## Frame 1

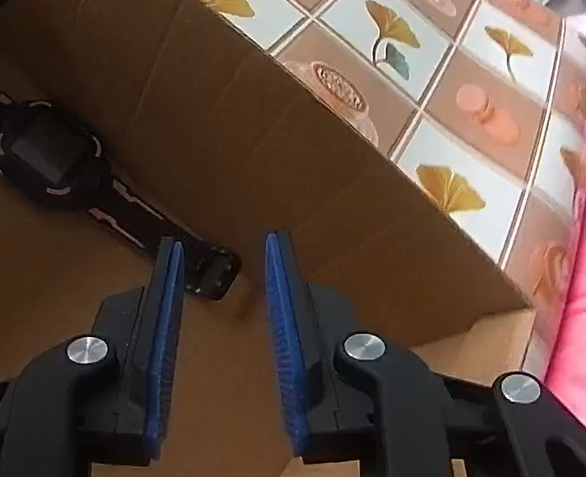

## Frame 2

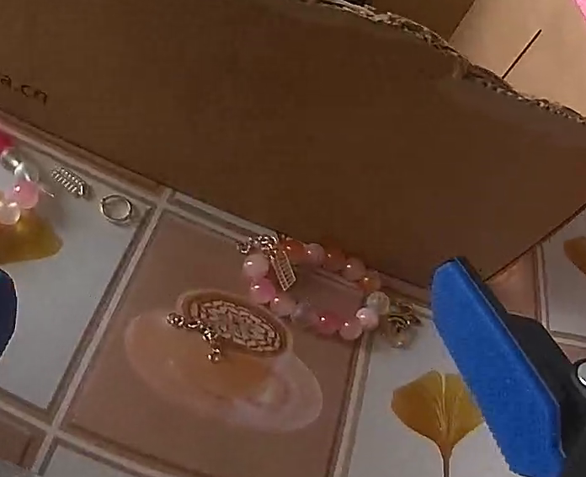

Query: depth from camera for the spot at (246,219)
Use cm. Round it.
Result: Measured from the camera, the spot at (246,219) is 21 cm away.
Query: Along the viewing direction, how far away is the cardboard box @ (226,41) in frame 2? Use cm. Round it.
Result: The range from the camera to the cardboard box @ (226,41) in frame 2 is 14 cm.
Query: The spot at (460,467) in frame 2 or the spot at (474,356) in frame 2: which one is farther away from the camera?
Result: When the spot at (460,467) in frame 2 and the spot at (474,356) in frame 2 are compared by camera distance, the farther is the spot at (460,467) in frame 2.
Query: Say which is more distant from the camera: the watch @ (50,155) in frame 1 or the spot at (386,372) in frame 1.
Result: In terms of distance to the camera, between the watch @ (50,155) in frame 1 and the spot at (386,372) in frame 1 the larger belongs to the watch @ (50,155) in frame 1.
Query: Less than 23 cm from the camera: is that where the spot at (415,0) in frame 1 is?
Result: no
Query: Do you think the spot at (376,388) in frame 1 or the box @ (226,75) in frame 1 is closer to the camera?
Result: Out of the spot at (376,388) in frame 1 and the box @ (226,75) in frame 1, closest to the camera is the spot at (376,388) in frame 1.
